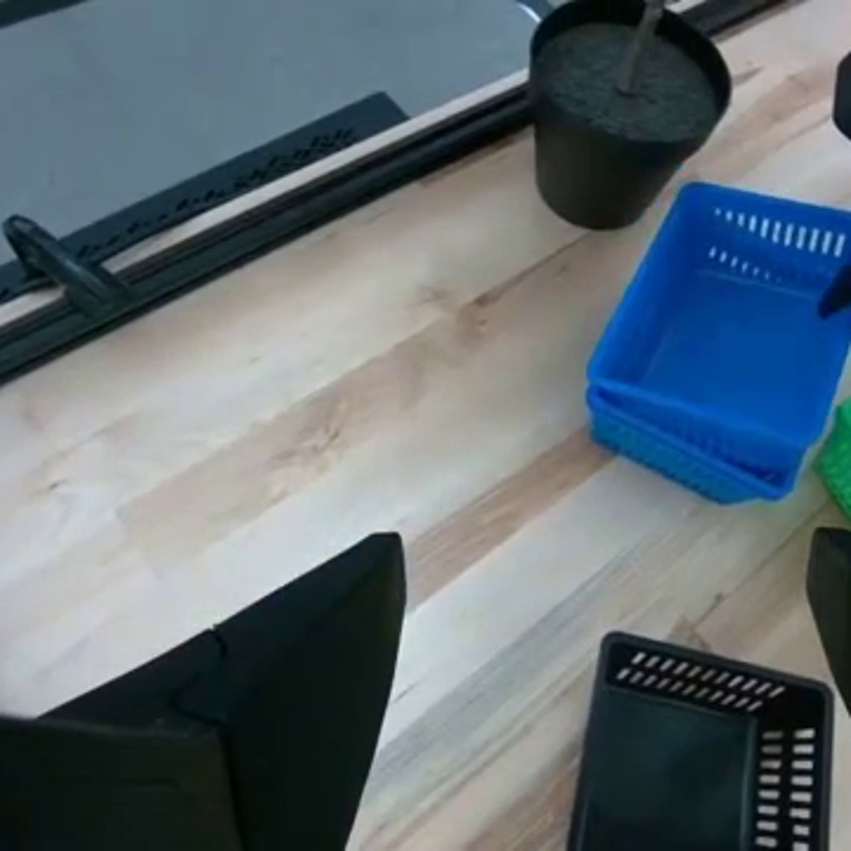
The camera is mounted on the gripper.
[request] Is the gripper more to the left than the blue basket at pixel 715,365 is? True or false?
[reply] true
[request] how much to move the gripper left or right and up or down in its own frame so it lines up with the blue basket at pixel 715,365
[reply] right: 9.7 centimeters and down: 6.5 centimeters
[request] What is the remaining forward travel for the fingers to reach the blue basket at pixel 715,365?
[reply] about 35.7 centimeters
